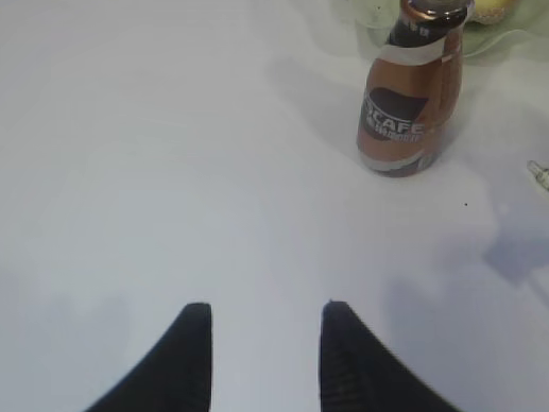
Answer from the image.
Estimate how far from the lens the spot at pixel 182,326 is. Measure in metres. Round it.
Roughly 0.10 m

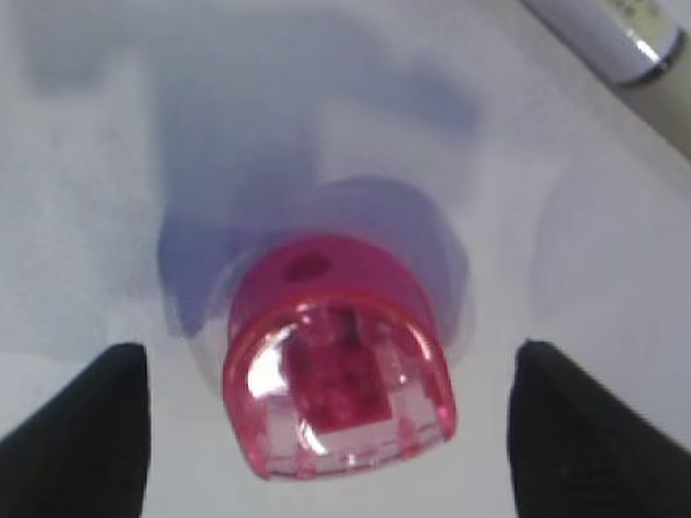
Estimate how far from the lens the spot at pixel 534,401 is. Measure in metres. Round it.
Roughly 0.11 m

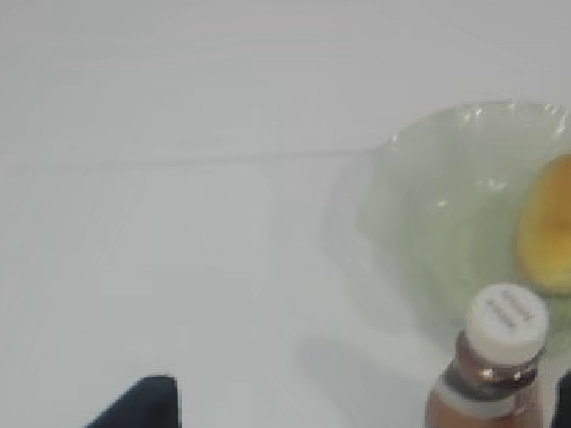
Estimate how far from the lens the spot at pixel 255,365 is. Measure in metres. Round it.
Roughly 0.48 m

